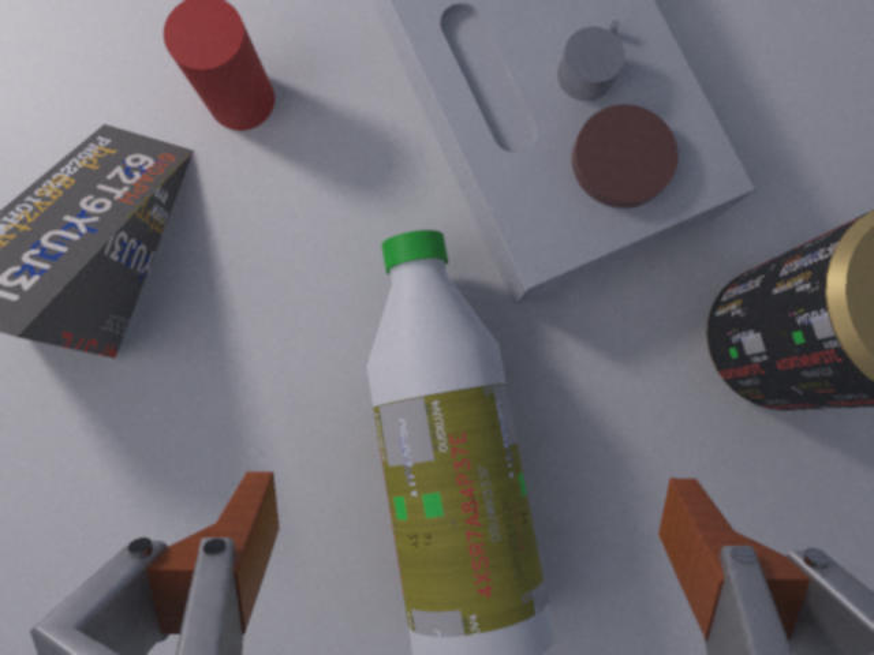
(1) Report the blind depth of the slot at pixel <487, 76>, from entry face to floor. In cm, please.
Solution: 0.6 cm
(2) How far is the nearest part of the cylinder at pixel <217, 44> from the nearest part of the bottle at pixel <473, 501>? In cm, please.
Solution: 10.1 cm
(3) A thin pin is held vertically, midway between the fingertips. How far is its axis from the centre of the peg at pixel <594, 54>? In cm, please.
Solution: 19.8 cm
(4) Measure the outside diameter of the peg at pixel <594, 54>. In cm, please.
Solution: 2.8 cm
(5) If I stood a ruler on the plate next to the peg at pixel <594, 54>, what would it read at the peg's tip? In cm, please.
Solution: 1.7 cm
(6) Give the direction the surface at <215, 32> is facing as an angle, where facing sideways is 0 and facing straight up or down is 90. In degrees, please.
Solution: 90°
